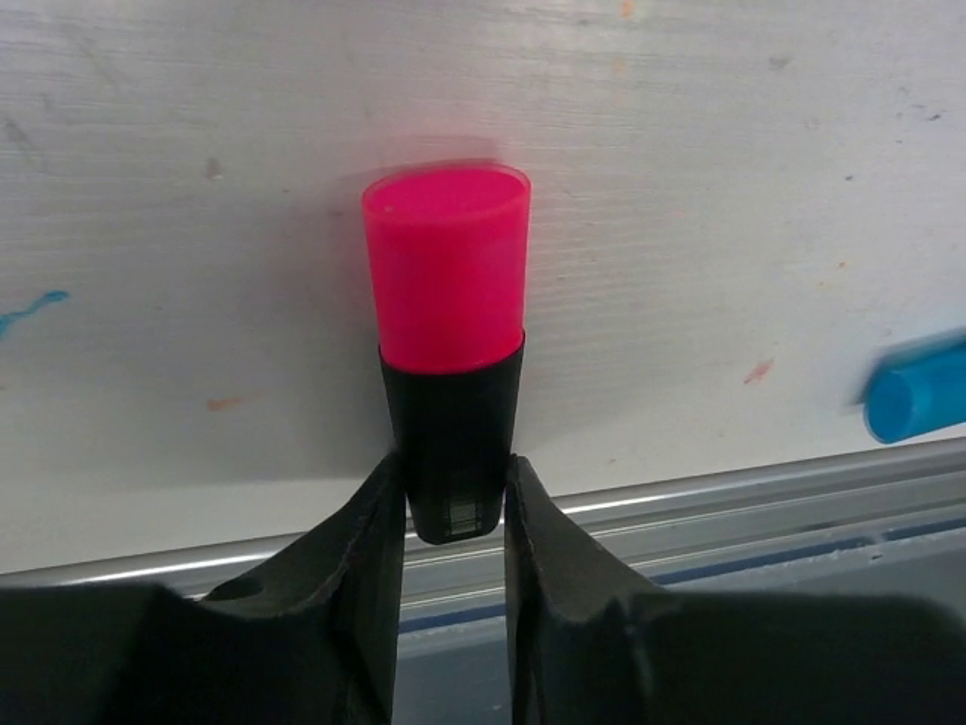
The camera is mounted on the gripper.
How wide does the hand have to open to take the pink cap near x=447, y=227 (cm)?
2.6 cm
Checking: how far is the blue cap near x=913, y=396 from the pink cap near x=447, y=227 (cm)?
14.5 cm
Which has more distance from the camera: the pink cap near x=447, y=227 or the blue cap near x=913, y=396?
The blue cap
